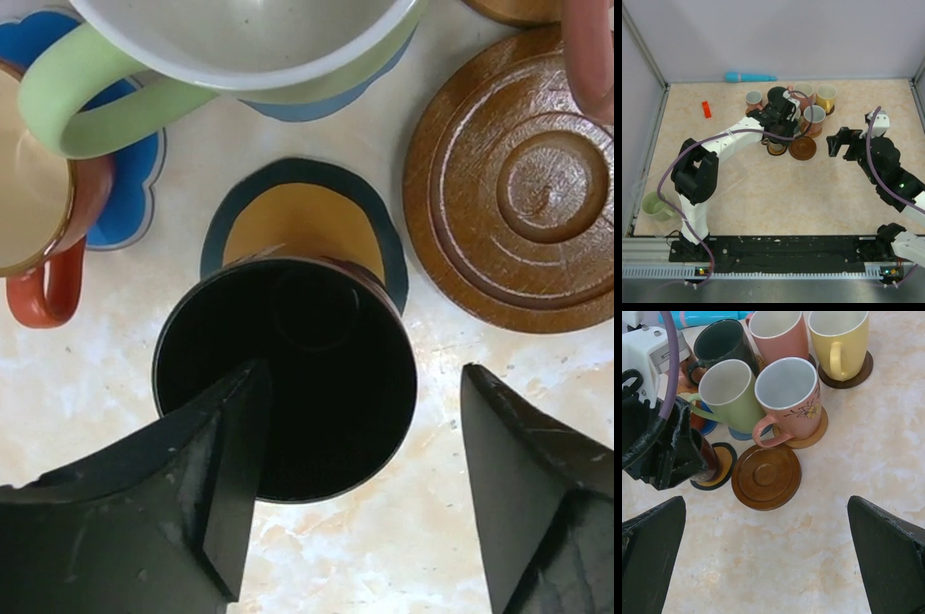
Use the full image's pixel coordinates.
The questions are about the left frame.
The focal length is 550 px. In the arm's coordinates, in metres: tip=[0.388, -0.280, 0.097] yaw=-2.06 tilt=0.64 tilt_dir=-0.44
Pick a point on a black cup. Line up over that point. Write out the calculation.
Black cup: at (302, 383)
Going straight down, the gripper lands at: (365, 320)
Gap right in the picture ≈ -0.022 m
Gap up in the picture ≈ -0.020 m
Picture right, in the arm's axes = (cos(yaw), sin(yaw)) = (cos(-2.06), sin(-2.06)) = (-0.470, -0.883)
Picture up, in the arm's axes = (-sin(yaw), cos(yaw)) = (0.883, -0.470)
Move = gap right * picture right + gap up * picture up = -0.022 * (-0.470, -0.883) + (-0.020) * (0.883, -0.470) = (-0.007, 0.029) m
New position = tip + move = (0.388, -0.280) + (-0.007, 0.029) = (0.381, -0.251) m
Length of the move = sqrt((-0.007)^2 + 0.029^2) = 0.030 m
Already lined up (within 0.02 m)? 0.030 >= 0.02, so no
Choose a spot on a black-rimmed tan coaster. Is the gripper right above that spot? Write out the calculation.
Black-rimmed tan coaster: at (309, 224)
Going straight down, the gripper lands at: (365, 320)
Gap right in the picture ≈ -0.023 m
Gap up in the picture ≈ 0.035 m
Picture right, in the arm's axes = (cos(yaw), sin(yaw)) = (cos(-2.06), sin(-2.06)) = (-0.470, -0.883)
Picture up, in the arm's axes = (-sin(yaw), cos(yaw)) = (0.883, -0.470)
Move = gap right * picture right + gap up * picture up = -0.023 * (-0.470, -0.883) + 0.035 * (0.883, -0.470) = (0.042, 0.004) m
New position = tip + move = (0.388, -0.280) + (0.042, 0.004) = (0.430, -0.276) m
Length of the move = sqrt(0.042^2 + 0.004^2) = 0.042 m
Lined up (within 0.02 m)? 0.042 >= 0.02, so no
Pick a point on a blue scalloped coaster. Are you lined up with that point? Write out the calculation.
Blue scalloped coaster: at (129, 173)
Going straight down, the gripper lands at: (365, 320)
Gap right in the picture ≈ -0.091 m
Gap up in the picture ≈ 0.054 m
Picture right, in the arm's axes = (cos(yaw), sin(yaw)) = (cos(-2.06), sin(-2.06)) = (-0.470, -0.883)
Picture up, in the arm's axes = (-sin(yaw), cos(yaw)) = (0.883, -0.470)
Move = gap right * picture right + gap up * picture up = -0.091 * (-0.470, -0.883) + 0.054 * (0.883, -0.470) = (0.090, 0.055) m
New position = tip + move = (0.388, -0.280) + (0.090, 0.055) = (0.478, -0.225) m
Length of the move = sqrt(0.090^2 + 0.055^2) = 0.105 m
Lined up (within 0.02 m)? 0.105 >= 0.02, so no
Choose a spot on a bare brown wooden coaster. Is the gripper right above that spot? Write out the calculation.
Bare brown wooden coaster: at (555, 179)
Going straight down, the gripper lands at: (365, 320)
Gap right in the picture ≈ 0.069 m
Gap up in the picture ≈ 0.053 m
Picture right, in the arm's axes = (cos(yaw), sin(yaw)) = (cos(-2.06), sin(-2.06)) = (-0.470, -0.883)
Picture up, in the arm's axes = (-sin(yaw), cos(yaw)) = (0.883, -0.470)
Move = gap right * picture right + gap up * picture up = 0.069 * (-0.470, -0.883) + 0.053 * (0.883, -0.470) = (0.014, -0.086) m
New position = tip + move = (0.388, -0.280) + (0.014, -0.086) = (0.402, -0.366) m
Length of the move = sqrt(0.014^2 + (-0.086)^2) = 0.087 m
Lined up (within 0.02 m)? 0.087 >= 0.02, so no
